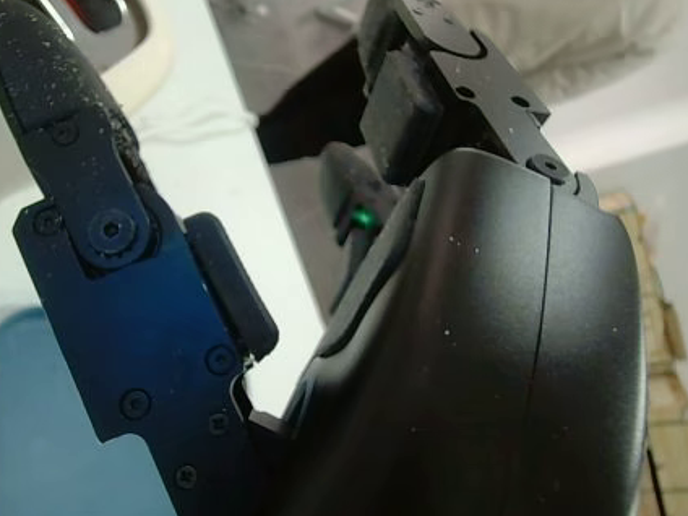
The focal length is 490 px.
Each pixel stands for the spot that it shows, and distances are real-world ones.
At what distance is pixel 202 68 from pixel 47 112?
1.645 feet

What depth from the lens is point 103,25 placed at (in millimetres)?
196

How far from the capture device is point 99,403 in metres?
0.067

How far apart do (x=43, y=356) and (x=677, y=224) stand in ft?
10.353

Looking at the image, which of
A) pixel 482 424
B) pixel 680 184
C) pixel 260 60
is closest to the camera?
pixel 482 424

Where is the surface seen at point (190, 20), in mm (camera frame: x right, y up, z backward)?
(-170, 264, -532)

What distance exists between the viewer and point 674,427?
257.2 cm

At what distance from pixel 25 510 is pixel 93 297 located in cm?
27.0

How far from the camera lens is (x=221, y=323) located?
0.071m

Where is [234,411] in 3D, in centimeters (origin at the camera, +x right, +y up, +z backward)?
(-1.6, -2.2, -6.9)

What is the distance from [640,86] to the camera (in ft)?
9.627

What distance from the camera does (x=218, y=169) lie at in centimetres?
50.5

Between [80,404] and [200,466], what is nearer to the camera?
[200,466]

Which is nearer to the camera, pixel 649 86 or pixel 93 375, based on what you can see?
pixel 93 375

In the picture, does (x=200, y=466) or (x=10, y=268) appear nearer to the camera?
(x=200, y=466)

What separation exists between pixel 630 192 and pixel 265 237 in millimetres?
2841

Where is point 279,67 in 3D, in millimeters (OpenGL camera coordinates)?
(-330, 974, -2493)

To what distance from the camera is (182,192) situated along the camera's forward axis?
447 mm

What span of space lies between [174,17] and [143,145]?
0.178 m

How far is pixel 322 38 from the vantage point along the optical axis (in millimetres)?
2962

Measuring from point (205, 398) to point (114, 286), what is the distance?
21 millimetres

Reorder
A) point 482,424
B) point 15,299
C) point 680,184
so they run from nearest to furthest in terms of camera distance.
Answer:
1. point 482,424
2. point 15,299
3. point 680,184

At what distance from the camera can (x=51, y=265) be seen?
0.068 meters
